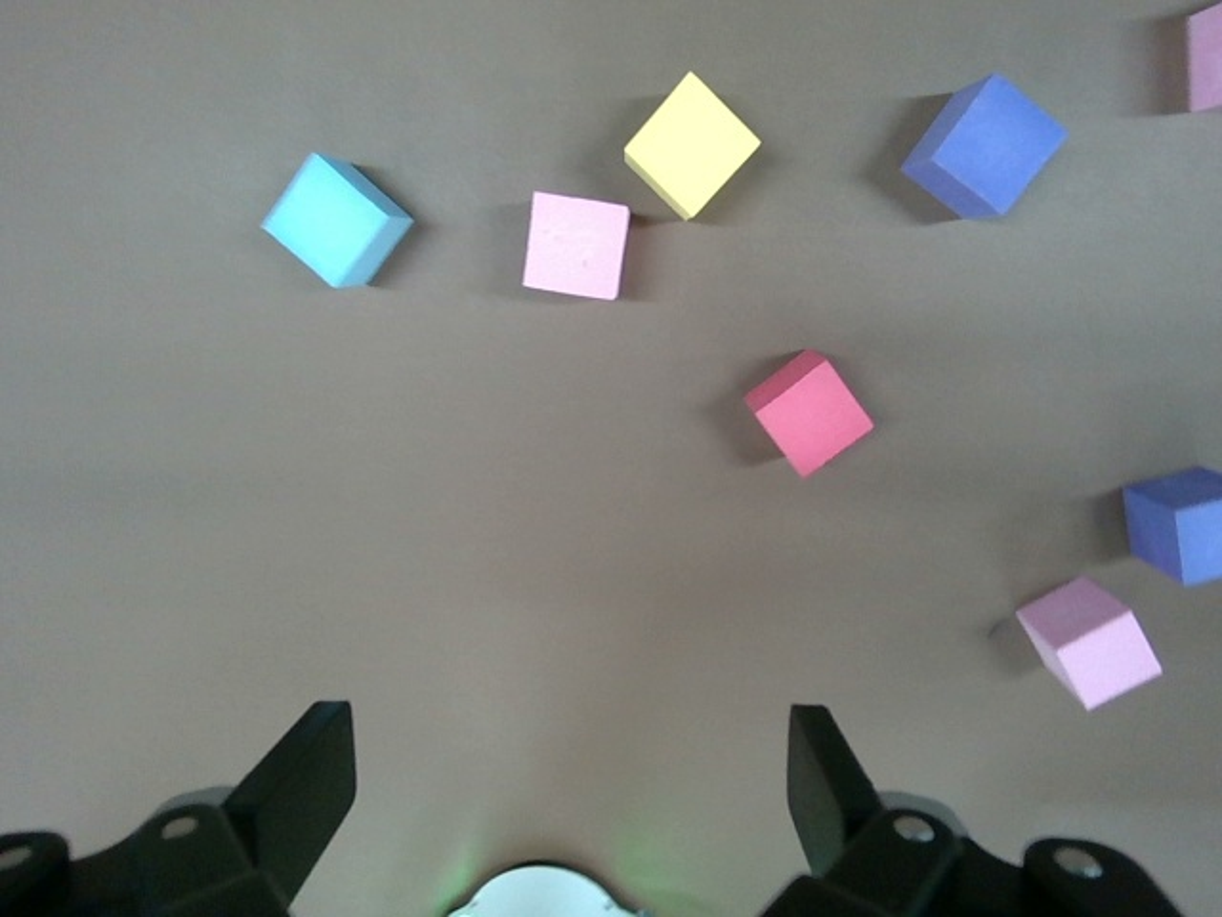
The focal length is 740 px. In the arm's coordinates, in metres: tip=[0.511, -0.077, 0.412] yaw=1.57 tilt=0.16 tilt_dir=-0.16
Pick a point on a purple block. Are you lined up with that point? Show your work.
Purple block: pixel (579, 237)
Spot straight below the gripper: (615, 416)
Error right in the picture ≈ -0.018 m
Error up in the picture ≈ 0.129 m
Picture right, in the arm's axes = (cos(yaw), sin(yaw)) = (cos(1.57), sin(1.57)) = (0.001, 1.000)
Picture up, in the arm's axes = (-sin(yaw), cos(yaw)) = (-1.000, 0.001)
Move = error right × picture right + error up × picture up = -0.018 × (0.001, 1.000) + 0.129 × (-1.000, 0.001) = (-0.129, -0.018) m
Goal = tip + move = (0.511, -0.077) + (-0.129, -0.018) = (0.382, -0.095) m
Length of the move = √((-0.129)² + (-0.018)²) = 0.130 m
Lined up (within 0.02 m)? 0.130 ≥ 0.02, so no
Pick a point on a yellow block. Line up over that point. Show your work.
Yellow block: pixel (694, 144)
Spot straight below the gripper: (615, 416)
Error right in the picture ≈ 0.055 m
Error up in the picture ≈ 0.183 m
Picture right, in the arm's axes = (cos(yaw), sin(yaw)) = (cos(1.57), sin(1.57)) = (0.001, 1.000)
Picture up, in the arm's axes = (-sin(yaw), cos(yaw)) = (-1.000, 0.001)
Move = error right × picture right + error up × picture up = 0.055 × (0.001, 1.000) + 0.183 × (-1.000, 0.001) = (-0.183, 0.055) m
Goal = tip + move = (0.511, -0.077) + (-0.183, 0.055) = (0.328, -0.022) m
Length of the move = √((-0.183)² + 0.055²) = 0.191 m
Lined up before moving (within 0.02 m)? 0.191 ≥ 0.02, so no
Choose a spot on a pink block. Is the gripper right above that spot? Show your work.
Pink block: pixel (804, 405)
Spot straight below the gripper: (615, 416)
Error right in the picture ≈ 0.131 m
Error up in the picture ≈ 0.016 m
Picture right, in the arm's axes = (cos(yaw), sin(yaw)) = (cos(1.57), sin(1.57)) = (0.001, 1.000)
Picture up, in the arm's axes = (-sin(yaw), cos(yaw)) = (-1.000, 0.001)
Move = error right × picture right + error up × picture up = 0.131 × (0.001, 1.000) + 0.016 × (-1.000, 0.001) = (-0.016, 0.131) m
Goal = tip + move = (0.511, -0.077) + (-0.016, 0.131) = (0.495, 0.054) m
Length of the move = √((-0.016)² + 0.131²) = 0.132 m
Lined up (within 0.02 m)? 0.132 ≥ 0.02, so no
